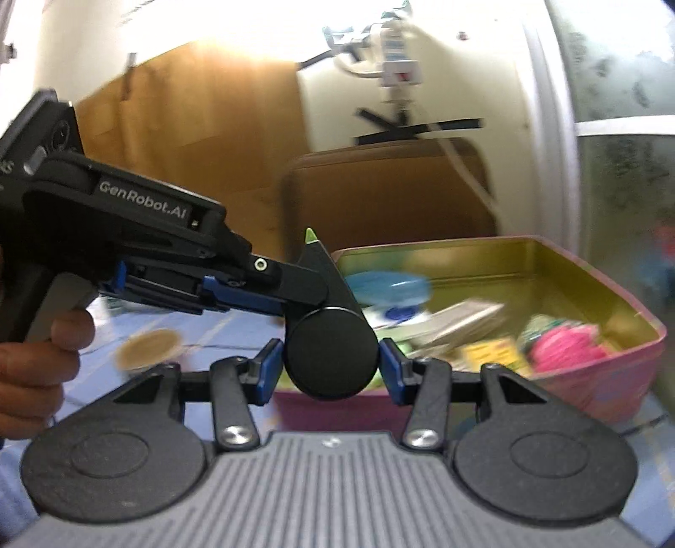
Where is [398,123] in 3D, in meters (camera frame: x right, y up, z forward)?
(0.118, 0.251, 0.481)

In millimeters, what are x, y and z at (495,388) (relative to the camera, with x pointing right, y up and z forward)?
(45, -31, 72)

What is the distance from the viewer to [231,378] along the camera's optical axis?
8.0 centimetres

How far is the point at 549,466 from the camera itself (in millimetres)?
41

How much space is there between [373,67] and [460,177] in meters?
0.240

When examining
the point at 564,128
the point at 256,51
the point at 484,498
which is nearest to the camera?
the point at 484,498

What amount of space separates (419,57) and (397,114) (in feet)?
0.406

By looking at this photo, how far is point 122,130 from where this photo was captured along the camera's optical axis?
1.768 ft

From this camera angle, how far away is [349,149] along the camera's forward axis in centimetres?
50.0

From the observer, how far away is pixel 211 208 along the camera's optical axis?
105 mm

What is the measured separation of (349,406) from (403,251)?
0.299m

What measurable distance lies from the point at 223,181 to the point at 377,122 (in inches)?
11.70

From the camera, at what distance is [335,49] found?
1.258ft

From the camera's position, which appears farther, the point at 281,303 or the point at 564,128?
the point at 564,128

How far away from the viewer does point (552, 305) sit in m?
0.317

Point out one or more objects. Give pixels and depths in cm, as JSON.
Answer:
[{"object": "round tan coaster", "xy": [147, 347], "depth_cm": 27.5}, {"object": "pink fluffy ball", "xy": [565, 350], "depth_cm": 17.2}, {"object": "blue sponge", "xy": [388, 287], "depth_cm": 35.1}]

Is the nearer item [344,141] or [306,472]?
[306,472]

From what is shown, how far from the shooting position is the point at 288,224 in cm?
54.1
